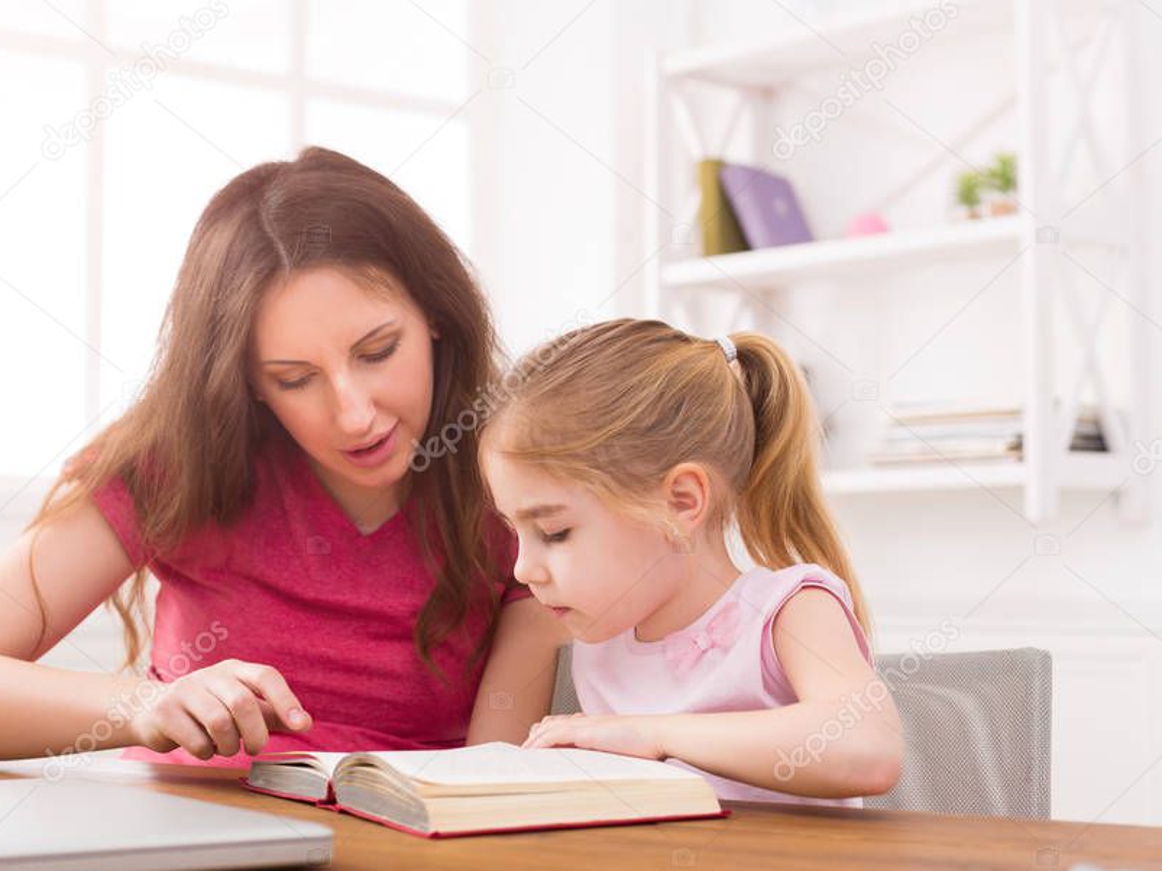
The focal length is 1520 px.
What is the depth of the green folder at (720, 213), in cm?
342.6
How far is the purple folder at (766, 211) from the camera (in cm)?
338.9
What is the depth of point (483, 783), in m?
0.986
